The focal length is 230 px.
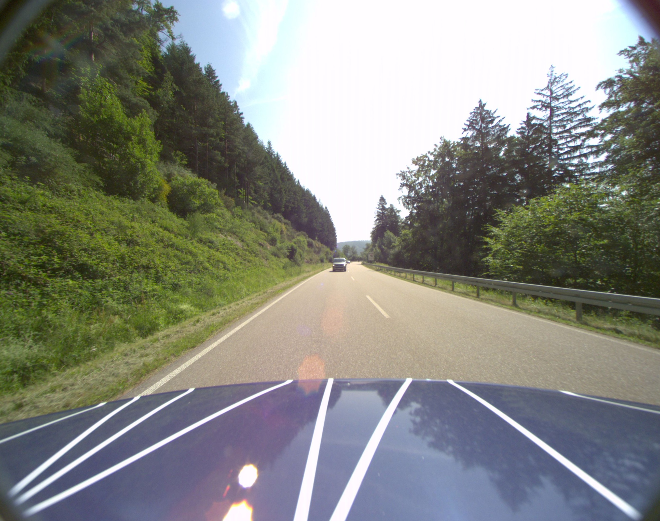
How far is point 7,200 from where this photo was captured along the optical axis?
688 centimetres

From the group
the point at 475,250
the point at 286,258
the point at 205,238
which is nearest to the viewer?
the point at 205,238

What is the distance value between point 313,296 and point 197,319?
4.90 metres

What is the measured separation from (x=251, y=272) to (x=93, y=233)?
31.6 ft

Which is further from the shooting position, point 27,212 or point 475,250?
point 475,250

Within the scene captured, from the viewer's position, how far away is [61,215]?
26.2ft

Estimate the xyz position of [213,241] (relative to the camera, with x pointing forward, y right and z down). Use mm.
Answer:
(16893, -8596, -1560)

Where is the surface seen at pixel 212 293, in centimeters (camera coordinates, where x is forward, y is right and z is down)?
(1019, -520, 134)

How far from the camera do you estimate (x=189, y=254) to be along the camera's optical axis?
12.4 meters

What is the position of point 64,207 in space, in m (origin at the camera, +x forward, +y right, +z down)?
(8.01, -9.24, -1.93)

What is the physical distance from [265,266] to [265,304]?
535 inches

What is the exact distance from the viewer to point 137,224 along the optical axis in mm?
11303

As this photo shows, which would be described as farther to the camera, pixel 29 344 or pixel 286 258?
pixel 286 258

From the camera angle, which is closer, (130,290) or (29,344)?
(29,344)

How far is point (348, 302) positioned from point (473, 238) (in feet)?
134

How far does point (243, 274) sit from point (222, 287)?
4.16m

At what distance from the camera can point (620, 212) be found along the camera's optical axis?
10731mm

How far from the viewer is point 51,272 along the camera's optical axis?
589cm

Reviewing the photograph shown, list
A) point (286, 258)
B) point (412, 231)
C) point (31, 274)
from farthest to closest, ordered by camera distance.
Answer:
1. point (412, 231)
2. point (286, 258)
3. point (31, 274)

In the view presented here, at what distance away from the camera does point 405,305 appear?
27.8 ft

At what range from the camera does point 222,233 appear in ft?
72.6

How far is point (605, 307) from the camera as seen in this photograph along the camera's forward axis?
5.17 metres

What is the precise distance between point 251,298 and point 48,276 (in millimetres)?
6693
